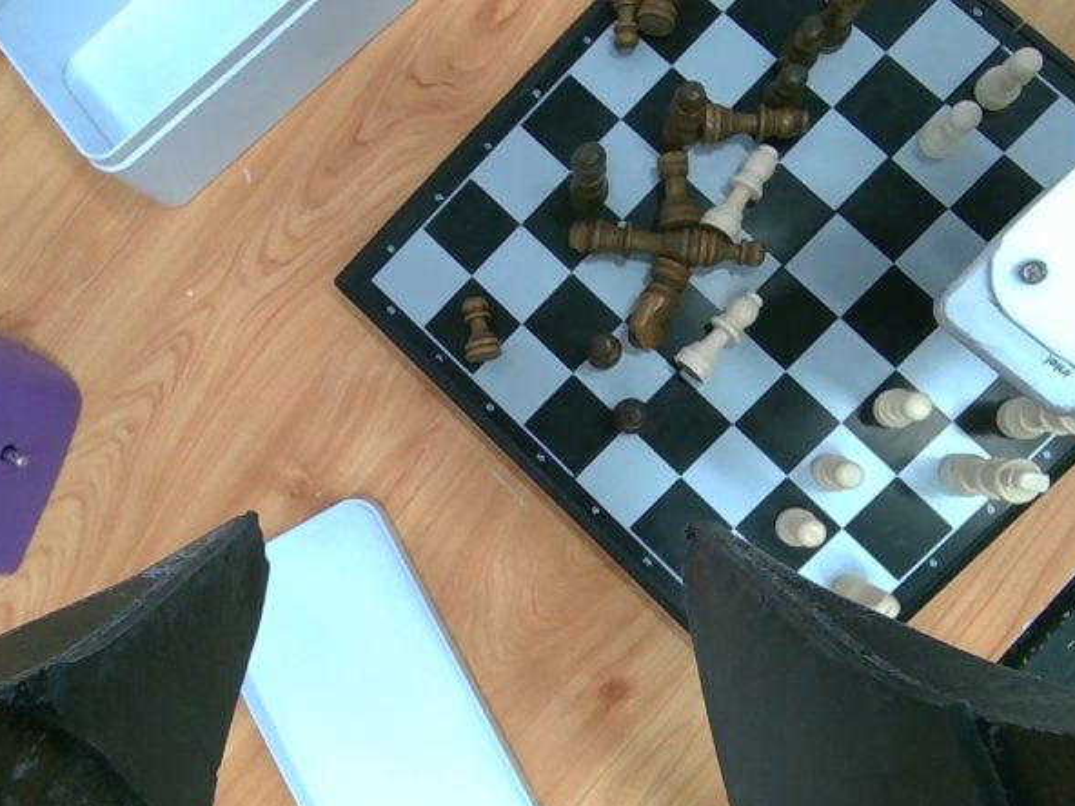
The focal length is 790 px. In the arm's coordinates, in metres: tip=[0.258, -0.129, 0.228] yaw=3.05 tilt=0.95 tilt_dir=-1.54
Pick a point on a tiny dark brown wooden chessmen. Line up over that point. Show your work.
Tiny dark brown wooden chessmen: at (485, 345)
Going straight down, the gripper lands at: (551, 503)
Gap right in the picture: about -0.027 m
Gap up in the picture: about 0.068 m
Picture right, in the arm's axes = (cos(yaw), sin(yaw)) = (cos(3.05), sin(3.05)) = (-0.996, 0.091)
Picture up, in the arm's axes = (-sin(yaw), cos(yaw)) = (-0.091, -0.996)
Move = gap right * picture right + gap up * picture up = -0.027 * (-0.996, 0.091) + 0.068 * (-0.091, -0.996) = (0.021, -0.070) m
New position = tip + move = (0.258, -0.129) + (0.021, -0.070) = (0.279, -0.199) m
Distance to move = sqrt(0.021^2 + (-0.070)^2) = 0.073 m
Lined up to begin with (within 0.02 m)? 0.073 >= 0.02, so no
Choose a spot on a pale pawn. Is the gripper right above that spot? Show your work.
Pale pawn: at (730, 322)
Going straight down, the gripper lands at: (551, 503)
Gap right in the picture: about 0.075 m
Gap up in the picture: about 0.076 m
Picture right, in the arm's axes = (cos(yaw), sin(yaw)) = (cos(3.05), sin(3.05)) = (-0.996, 0.091)
Picture up, in the arm's axes = (-sin(yaw), cos(yaw)) = (-0.091, -0.996)
Move = gap right * picture right + gap up * picture up = 0.075 * (-0.996, 0.091) + 0.076 * (-0.091, -0.996) = (-0.082, -0.069) m
New position = tip + move = (0.258, -0.129) + (-0.082, -0.069) = (0.176, -0.198) m
Distance to move = sqrt((-0.082)^2 + (-0.069)^2) = 0.107 m
Lined up (within 0.02 m)? 0.107 >= 0.02, so no
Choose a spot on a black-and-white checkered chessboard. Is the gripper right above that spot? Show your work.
Black-and-white checkered chessboard: at (876, 218)
Going straight down, the gripper lands at: (551, 503)
Gap right in the picture: about 0.136 m
Gap up in the picture: about 0.122 m
Picture right, in the arm's axes = (cos(yaw), sin(yaw)) = (cos(3.05), sin(3.05)) = (-0.996, 0.091)
Picture up, in the arm's axes = (-sin(yaw), cos(yaw)) = (-0.091, -0.996)
Move = gap right * picture right + gap up * picture up = 0.136 * (-0.996, 0.091) + 0.122 * (-0.091, -0.996) = (-0.147, -0.109) m
New position = tip + move = (0.258, -0.129) + (-0.147, -0.109) = (0.111, -0.238) m
Distance to move = sqrt((-0.147)^2 + (-0.109)^2) = 0.183 m
Lined up (within 0.02 m)? 0.183 >= 0.02, so no
